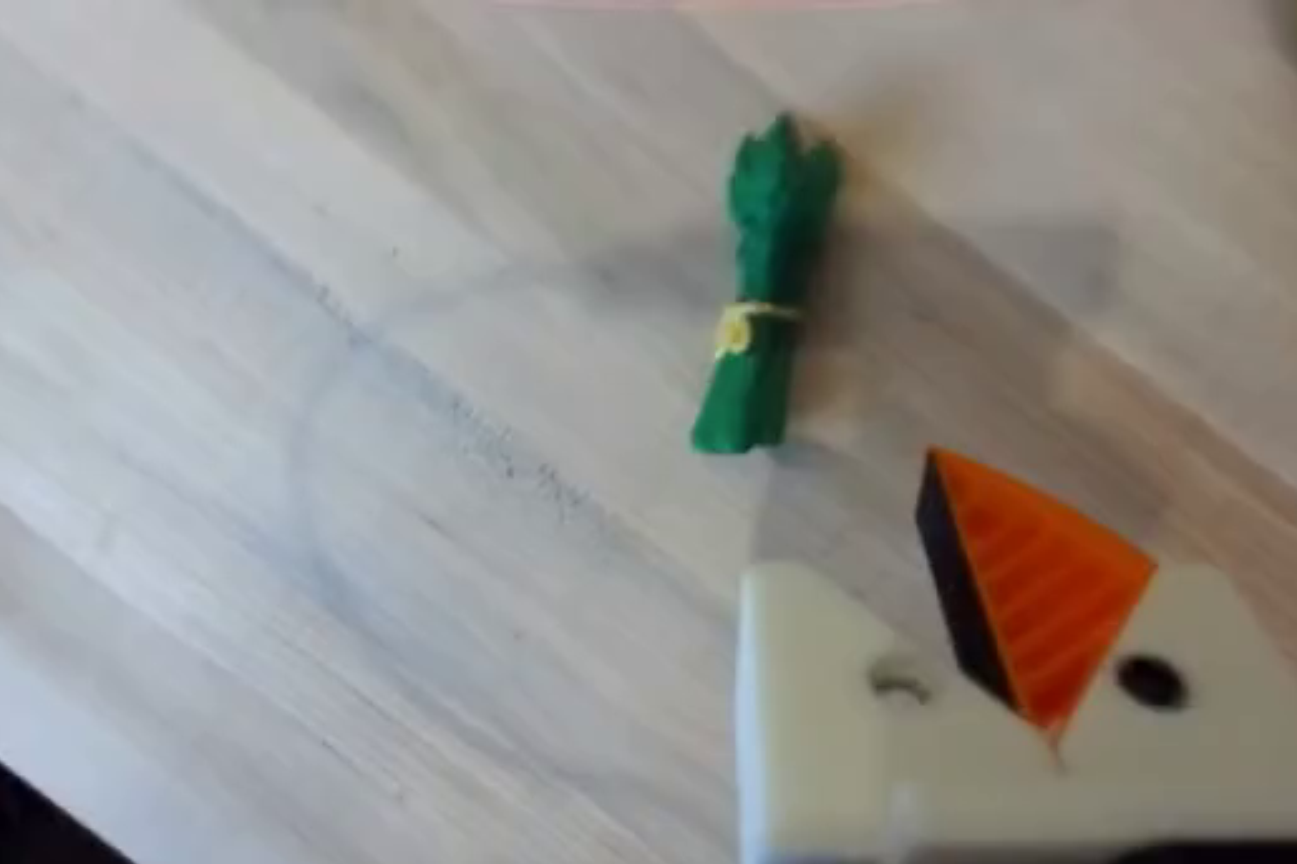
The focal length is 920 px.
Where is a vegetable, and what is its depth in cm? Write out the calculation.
Location: (761, 288)
Opposite edges: (724, 452), (797, 122)
Size in pixels = sqrt((797 - 724)**2 + (452 - 122)**2) = 338 px
Actual size ~ 11.0 cm
Distance = focal length * actual size / size in pixels = 920 * 11.0 / 338 = 29.9 cm
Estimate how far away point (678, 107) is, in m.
0.307
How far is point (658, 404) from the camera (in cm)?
31.7
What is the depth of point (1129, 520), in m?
0.304
